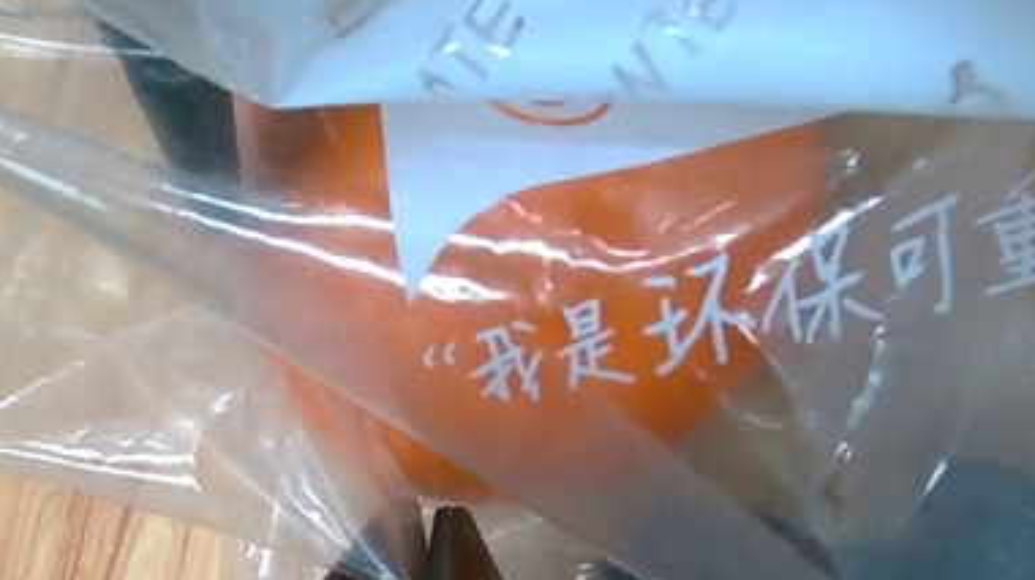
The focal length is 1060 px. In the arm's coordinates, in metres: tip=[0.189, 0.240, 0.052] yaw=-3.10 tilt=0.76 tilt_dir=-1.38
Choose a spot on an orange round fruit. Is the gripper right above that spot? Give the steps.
Orange round fruit: pixel (589, 306)
Going straight down, the gripper lands at: (443, 513)
Error right in the picture: about 0.022 m
Error up in the picture: about 0.033 m
Picture right, in the arm's axes = (cos(yaw), sin(yaw)) = (cos(-3.10), sin(-3.10)) = (-0.999, -0.042)
Picture up, in the arm's axes = (-sin(yaw), cos(yaw)) = (0.042, -0.999)
Move = error right * picture right + error up * picture up = 0.022 * (-0.999, -0.042) + 0.033 * (0.042, -0.999) = (-0.021, -0.034) m
New position = tip + move = (0.189, 0.240) + (-0.021, -0.034) = (0.168, 0.206) m
Distance to move = sqrt((-0.021)^2 + (-0.034)^2) = 0.040 m
Lined up (within 0.02 m)? 0.040 >= 0.02, so no
